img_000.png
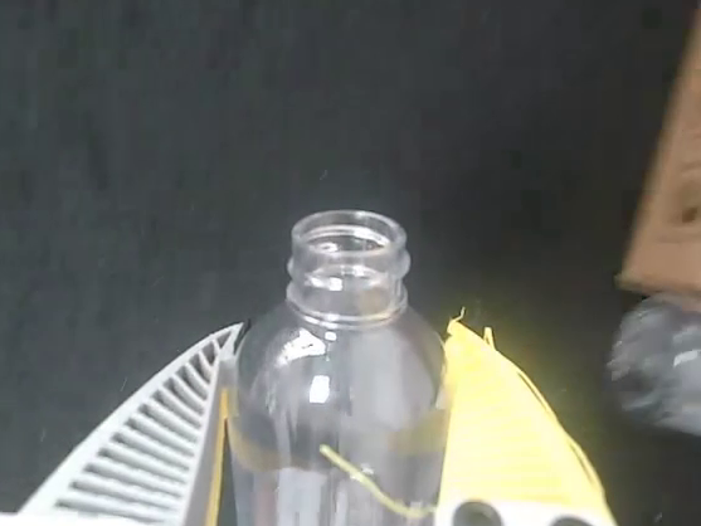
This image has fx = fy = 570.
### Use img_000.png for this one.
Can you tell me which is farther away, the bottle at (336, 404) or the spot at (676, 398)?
I think the spot at (676, 398).

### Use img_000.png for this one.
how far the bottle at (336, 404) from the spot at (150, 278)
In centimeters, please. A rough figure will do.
Looks like 13 cm.

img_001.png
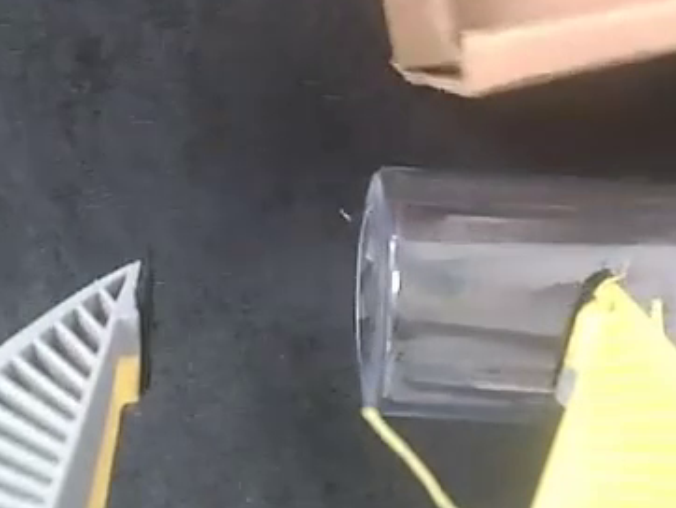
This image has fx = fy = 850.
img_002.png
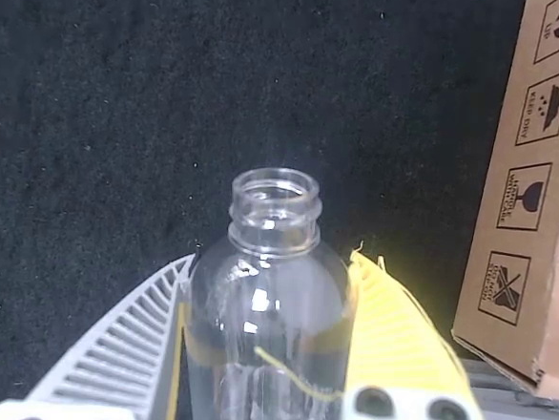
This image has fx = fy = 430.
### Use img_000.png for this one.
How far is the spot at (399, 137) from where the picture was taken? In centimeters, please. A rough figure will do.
Roughly 20 cm.

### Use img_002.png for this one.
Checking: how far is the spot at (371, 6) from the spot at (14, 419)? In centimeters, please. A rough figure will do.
It comes to 18 cm.

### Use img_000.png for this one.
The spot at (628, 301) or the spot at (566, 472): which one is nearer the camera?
I'd say the spot at (566, 472).

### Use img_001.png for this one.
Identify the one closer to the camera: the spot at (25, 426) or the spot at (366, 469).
The spot at (25, 426).

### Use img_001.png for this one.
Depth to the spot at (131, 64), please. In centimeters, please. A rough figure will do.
Roughly 16 cm from the viewpoint.

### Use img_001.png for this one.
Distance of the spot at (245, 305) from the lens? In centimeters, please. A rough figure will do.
Looks like 17 cm.

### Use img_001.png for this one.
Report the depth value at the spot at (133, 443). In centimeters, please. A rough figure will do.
About 17 cm from the camera.

